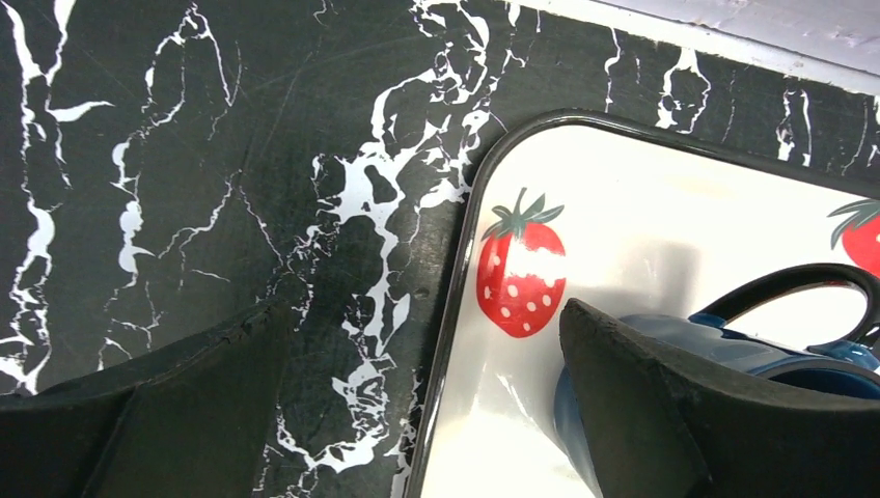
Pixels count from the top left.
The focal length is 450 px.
> Compute the distance along the gripper's forward axis from the finger tips to the white strawberry-print tray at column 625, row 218. I need it in centimeters. Tell me briefly.
Looks like 5.8 centimetres.
> how far the navy blue cup from gripper fingers
I need it in centimeters. Tell me briefly.
About 12.0 centimetres.
> Give the horizontal offset in the image from the fingertips to the white strawberry-print tray. I need it in centimeters. Answer in a sentence.
I'd say 8.9 centimetres right.
